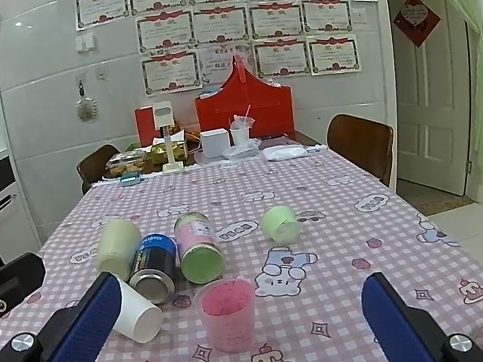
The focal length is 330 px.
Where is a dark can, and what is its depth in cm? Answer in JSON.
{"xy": [155, 263], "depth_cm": 43.9}
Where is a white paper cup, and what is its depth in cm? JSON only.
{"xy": [140, 318], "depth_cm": 35.1}
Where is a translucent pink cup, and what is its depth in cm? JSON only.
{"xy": [225, 304], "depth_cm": 36.2}
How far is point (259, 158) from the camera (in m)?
1.092
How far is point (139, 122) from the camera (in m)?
1.388
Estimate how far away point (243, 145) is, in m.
1.150
